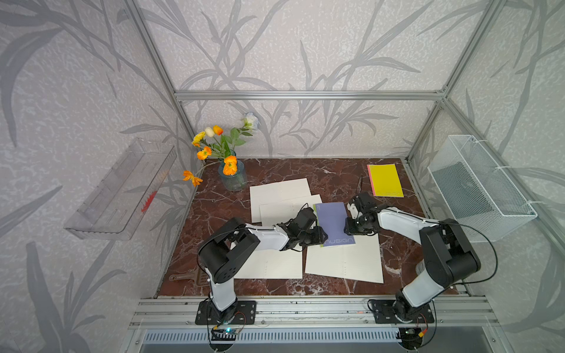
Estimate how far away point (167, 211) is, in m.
0.950
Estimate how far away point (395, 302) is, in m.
0.684
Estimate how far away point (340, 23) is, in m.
0.778
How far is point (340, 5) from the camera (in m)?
0.739
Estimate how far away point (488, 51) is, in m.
0.768
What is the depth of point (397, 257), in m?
0.878
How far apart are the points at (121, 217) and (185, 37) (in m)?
0.665
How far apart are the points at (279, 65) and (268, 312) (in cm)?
94.8
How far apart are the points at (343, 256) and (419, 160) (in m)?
0.713
